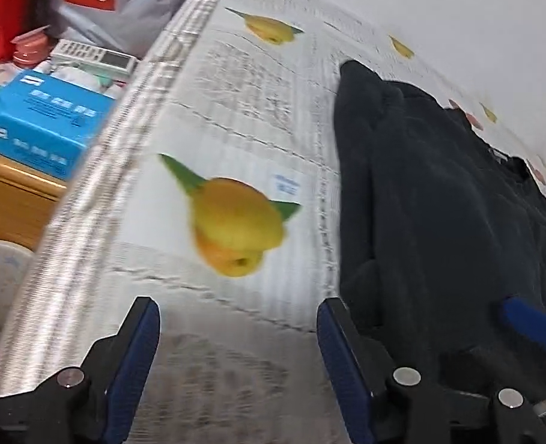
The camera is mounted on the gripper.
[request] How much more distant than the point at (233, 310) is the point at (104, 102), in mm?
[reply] roughly 182 mm
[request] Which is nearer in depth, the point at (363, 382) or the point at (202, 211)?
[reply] the point at (363, 382)
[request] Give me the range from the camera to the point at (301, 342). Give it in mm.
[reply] roughly 161 mm
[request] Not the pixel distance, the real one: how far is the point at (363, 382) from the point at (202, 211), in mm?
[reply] roughly 123 mm
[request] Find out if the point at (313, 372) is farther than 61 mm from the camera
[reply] yep
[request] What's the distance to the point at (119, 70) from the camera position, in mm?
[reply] roughly 420 mm
